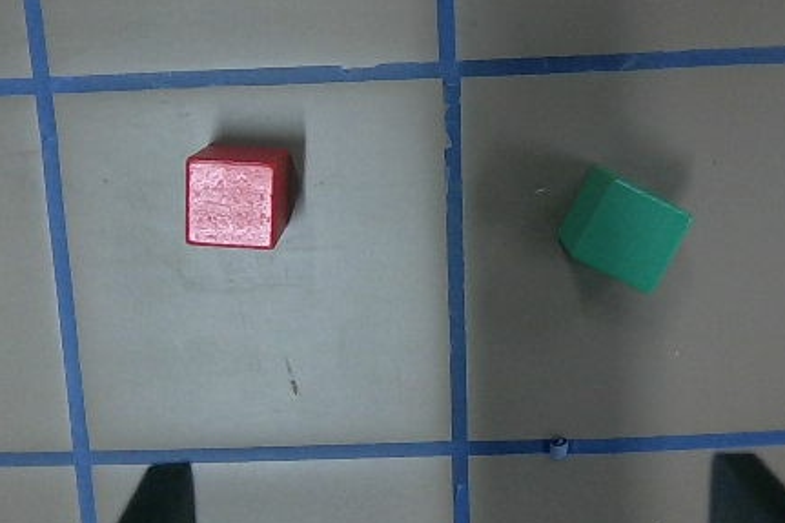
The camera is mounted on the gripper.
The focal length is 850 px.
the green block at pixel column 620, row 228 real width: 2.4 inches
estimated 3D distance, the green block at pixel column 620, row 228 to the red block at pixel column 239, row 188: 8.3 inches
